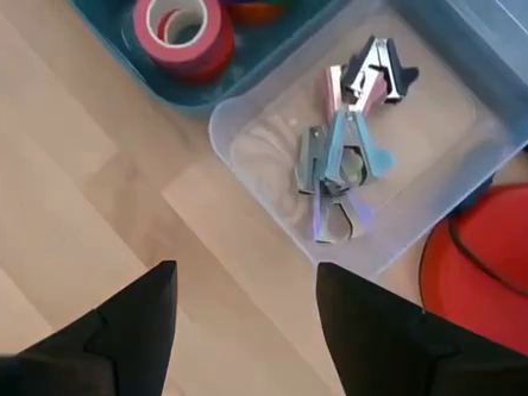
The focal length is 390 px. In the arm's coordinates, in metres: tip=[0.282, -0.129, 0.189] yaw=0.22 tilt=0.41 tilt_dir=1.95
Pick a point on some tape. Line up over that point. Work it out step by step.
Tape: pixel (194, 58)
Spot straight below the gripper: (245, 246)
Error right in the image ≈ -0.035 m
Error up in the image ≈ 0.130 m
Image right, in the arm's axes = (cos(yaw), sin(yaw)) = (cos(0.22), sin(0.22)) = (0.976, 0.218)
Image up, in the arm's axes = (-sin(yaw), cos(yaw)) = (-0.218, 0.976)
Move = error right × image right + error up × image up = -0.035 × (0.976, 0.218) + 0.130 × (-0.218, 0.976) = (-0.062, 0.119) m
Goal = tip + move = (0.282, -0.129) + (-0.062, 0.119) = (0.220, -0.010) m
Length of the move = √((-0.062)² + 0.119²) = 0.134 m
Lined up to begin with (within 0.02 m)? 0.134 ≥ 0.02, so no
